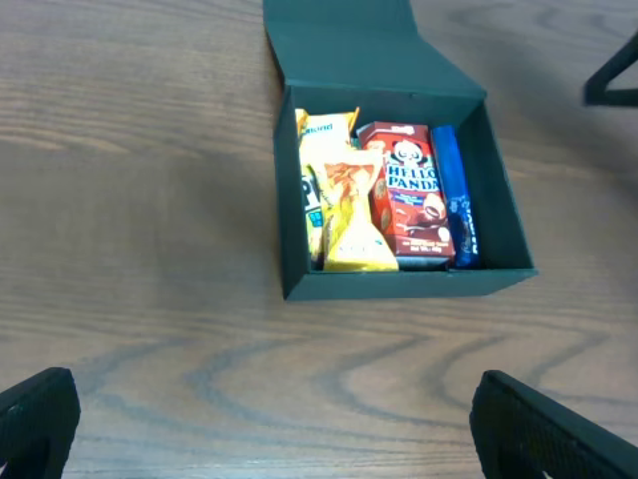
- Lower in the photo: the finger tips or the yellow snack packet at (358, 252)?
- The finger tips are lower in the photo.
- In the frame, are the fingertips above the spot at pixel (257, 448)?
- Yes.
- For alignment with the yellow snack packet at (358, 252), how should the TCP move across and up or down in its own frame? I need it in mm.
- Go 72 millimeters to the right and 95 millimeters down.
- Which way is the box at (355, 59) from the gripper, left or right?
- The answer is right.
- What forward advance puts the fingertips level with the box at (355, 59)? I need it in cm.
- Around 41.7 centimeters forward.
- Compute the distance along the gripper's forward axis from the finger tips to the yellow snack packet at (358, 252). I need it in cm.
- 24.7 centimeters from the fingertips.
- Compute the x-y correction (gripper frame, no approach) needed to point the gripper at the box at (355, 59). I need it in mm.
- To line the gripper up with the box at (355, 59) in its own frame, it should move 87 millimeters to the right and 44 millimeters up.
